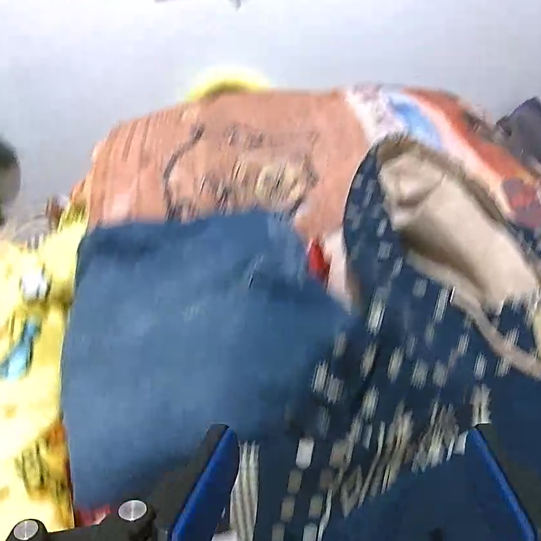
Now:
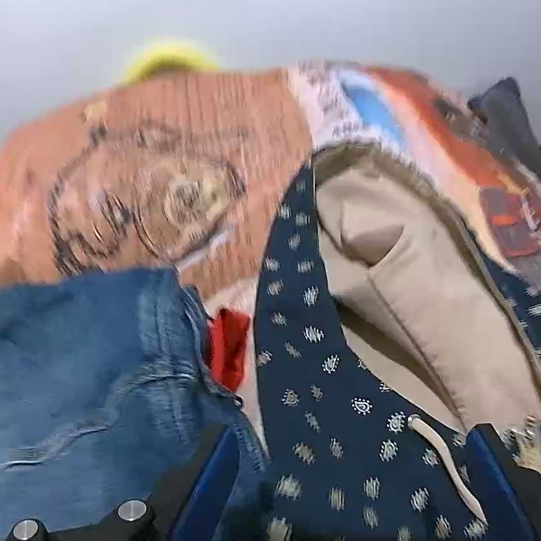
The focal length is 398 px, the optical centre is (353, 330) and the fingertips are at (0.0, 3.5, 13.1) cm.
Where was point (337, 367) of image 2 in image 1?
[400, 275]
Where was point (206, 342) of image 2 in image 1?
[308, 259]
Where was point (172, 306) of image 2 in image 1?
[290, 226]
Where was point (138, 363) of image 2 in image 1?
[262, 270]
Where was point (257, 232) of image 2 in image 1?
[332, 203]
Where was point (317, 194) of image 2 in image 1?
[380, 171]
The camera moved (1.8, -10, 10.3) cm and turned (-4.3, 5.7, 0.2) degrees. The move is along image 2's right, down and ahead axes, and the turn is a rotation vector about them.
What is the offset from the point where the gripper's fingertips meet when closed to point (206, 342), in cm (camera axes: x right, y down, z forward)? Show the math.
Match in image 1: (308, 259)
Lens distortion: small
With the camera's turn undone = (308, 259) rotated by (4.3, -5.7, -0.2) degrees = (266, 226)
Disparity in y = 226 - 342 = -116 px
Pixels from centre = 226 - 330 = -104 px
Depth = (focal length × move down - pixels from centre × move ahead) / disparity = (398 × (-10) - (-104) × 10.3) / (-116) = (-3980 - (-1071.2)) / (-116) = -2908.8 / (-116) = 25.1 cm
Right of the camera ≈ -9.7 cm
Down from the camera ≈ 0.8 cm
Offset = (right, down, depth) - fingertips = (-9.7, 0.8, 25.1) - (0.0, 3.5, 13.1) = (-9.7, -2.7, 12.0) cm
Is that point where the fingertips would close? no
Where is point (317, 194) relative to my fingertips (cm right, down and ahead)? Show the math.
Match in image 1: (380, 171)
Lens distortion: too large to triangulate
Depth ≈ 30.8 cm
Right of the camera ≈ -2.8 cm
Down from the camera ≈ -11.0 cm
Offset = (right, down, depth) - fingertips = (-2.8, -11.0, 30.8) - (0.0, 3.5, 13.1) = (-2.8, -14.5, 17.7) cm
Is that point where the fingertips would close? no
